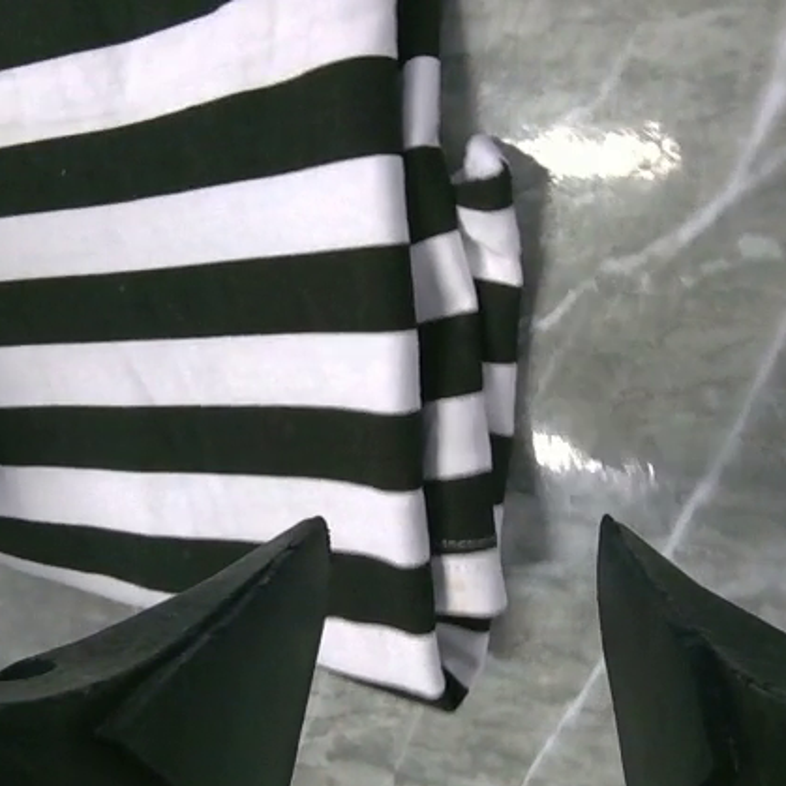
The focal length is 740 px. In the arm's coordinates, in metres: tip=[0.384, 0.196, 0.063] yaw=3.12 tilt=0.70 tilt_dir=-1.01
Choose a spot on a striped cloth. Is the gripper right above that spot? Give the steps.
Striped cloth: pixel (197, 291)
Going straight down, the gripper lands at: (546, 467)
Gap right in the image ≈ -0.090 m
Gap up in the image ≈ 0.044 m
Image right, in the arm's axes = (cos(yaw), sin(yaw)) = (cos(3.12), sin(3.12)) = (-1.000, 0.022)
Image up, in the arm's axes = (-sin(yaw), cos(yaw)) = (-0.022, -1.000)
Move = gap right × image right + gap up × image up = -0.090 × (-1.000, 0.022) + 0.044 × (-0.022, -1.000) = (0.089, -0.046) m
New position = tip + move = (0.384, 0.196) + (0.089, -0.046) = (0.473, 0.150) m
Length of the move = √(0.089² + (-0.046)²) = 0.100 m
Lined up (within 0.02 m)? 0.100 ≥ 0.02, so no
